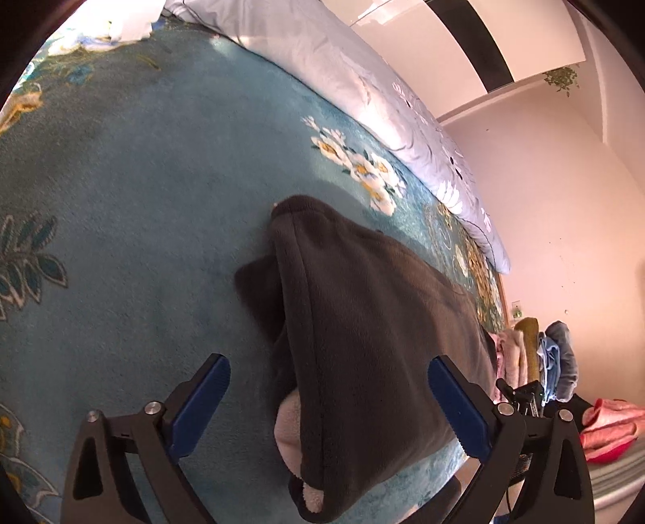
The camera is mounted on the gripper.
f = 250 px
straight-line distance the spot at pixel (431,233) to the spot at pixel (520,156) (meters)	2.799
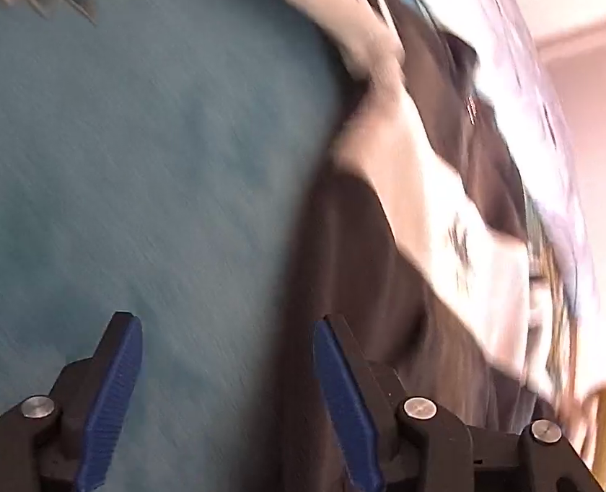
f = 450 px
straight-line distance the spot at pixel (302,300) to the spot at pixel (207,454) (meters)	0.083
